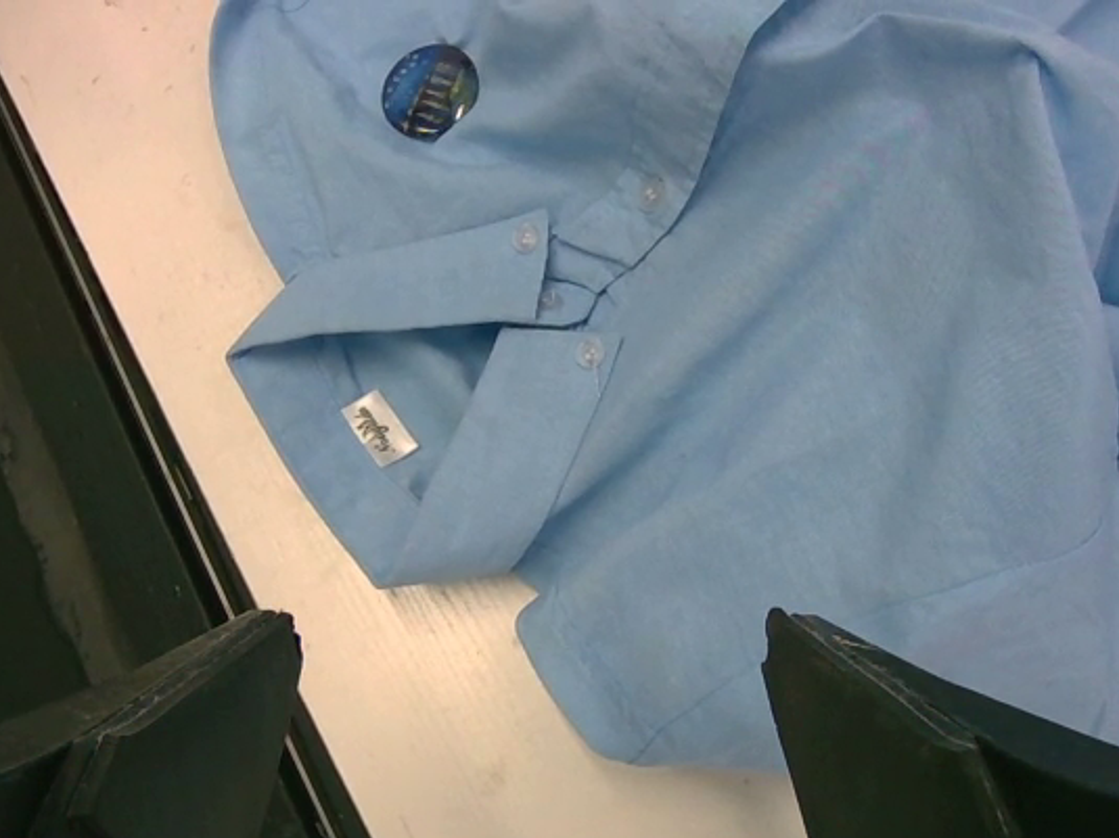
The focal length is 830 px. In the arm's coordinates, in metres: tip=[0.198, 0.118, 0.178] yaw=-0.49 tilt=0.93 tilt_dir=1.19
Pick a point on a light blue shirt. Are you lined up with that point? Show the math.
Light blue shirt: pixel (770, 304)
Where the gripper would land if lowered vertically: (575, 574)
Offset right in the image ≈ 0.064 m
Offset up in the image ≈ 0.088 m
Image right, in the arm's axes = (cos(yaw), sin(yaw)) = (cos(-0.49), sin(-0.49)) = (0.882, -0.471)
Image up, in the arm's axes = (-sin(yaw), cos(yaw)) = (0.471, 0.882)
Move = offset right × image right + offset up × image up = 0.064 × (0.882, -0.471) + 0.088 × (0.471, 0.882) = (0.098, 0.047) m
New position = tip + move = (0.198, 0.118) + (0.098, 0.047) = (0.296, 0.165) m
Length of the move = √(0.098² + 0.047²) = 0.109 m
Lined up (within 0.02 m)? 0.109 ≥ 0.02, so no
